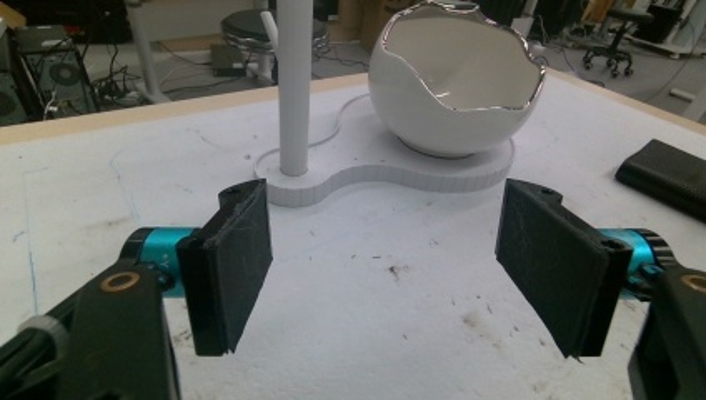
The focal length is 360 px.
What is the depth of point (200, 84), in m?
1.913
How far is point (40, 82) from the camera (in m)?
1.266
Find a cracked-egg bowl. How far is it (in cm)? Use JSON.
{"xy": [453, 82], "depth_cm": 34.0}
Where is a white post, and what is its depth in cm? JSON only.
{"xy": [293, 82], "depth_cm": 22.5}
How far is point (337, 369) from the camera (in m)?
0.171
